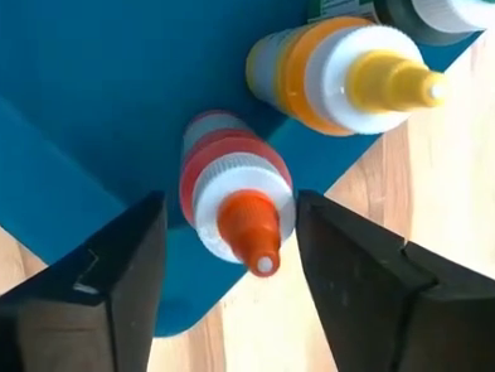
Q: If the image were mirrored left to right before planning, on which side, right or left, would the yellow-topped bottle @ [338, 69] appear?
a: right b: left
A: b
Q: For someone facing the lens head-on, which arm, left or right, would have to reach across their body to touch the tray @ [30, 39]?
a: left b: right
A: a
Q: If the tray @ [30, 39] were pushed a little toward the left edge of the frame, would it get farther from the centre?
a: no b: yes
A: b
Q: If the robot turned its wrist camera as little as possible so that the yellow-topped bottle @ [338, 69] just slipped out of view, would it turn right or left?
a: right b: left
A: b
